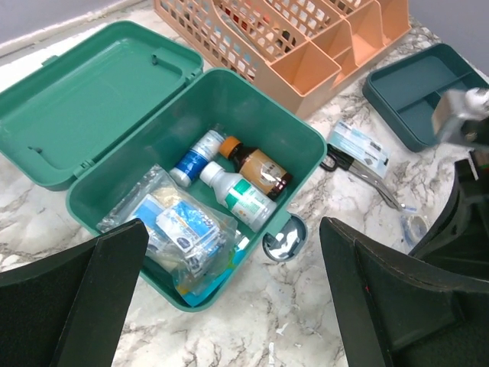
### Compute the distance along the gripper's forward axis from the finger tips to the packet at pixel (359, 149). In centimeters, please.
25.2 cm

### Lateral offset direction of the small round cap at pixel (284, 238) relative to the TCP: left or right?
right

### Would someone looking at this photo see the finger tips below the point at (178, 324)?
no

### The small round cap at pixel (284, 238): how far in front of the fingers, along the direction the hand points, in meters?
0.061 m

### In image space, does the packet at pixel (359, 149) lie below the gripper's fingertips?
no

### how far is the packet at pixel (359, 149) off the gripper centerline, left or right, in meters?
right: 0.180 m

